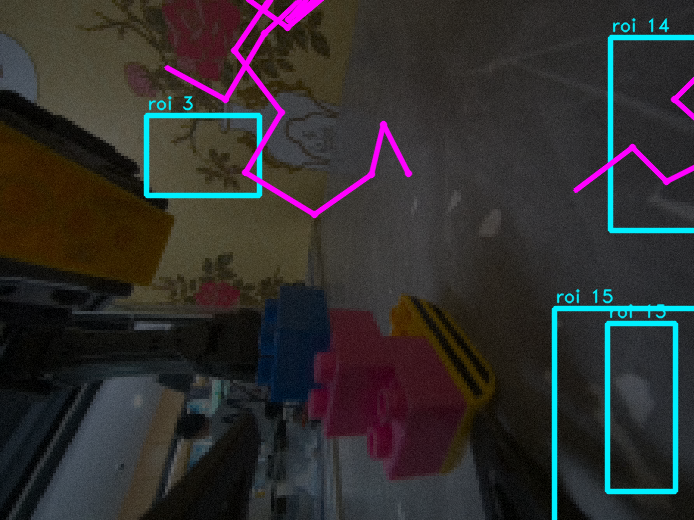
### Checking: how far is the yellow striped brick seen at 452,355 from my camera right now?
8.9 cm.

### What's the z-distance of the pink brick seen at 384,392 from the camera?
7.9 cm.

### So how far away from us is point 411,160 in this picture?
15.7 cm.

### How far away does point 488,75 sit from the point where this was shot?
10.1 cm.

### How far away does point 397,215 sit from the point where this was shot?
17.0 cm.

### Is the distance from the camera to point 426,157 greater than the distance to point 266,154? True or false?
False.

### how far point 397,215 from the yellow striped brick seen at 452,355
9.6 cm.

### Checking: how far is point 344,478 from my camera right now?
23.7 cm.

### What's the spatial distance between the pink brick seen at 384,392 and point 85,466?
356.8 cm.

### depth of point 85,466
248.7 cm.

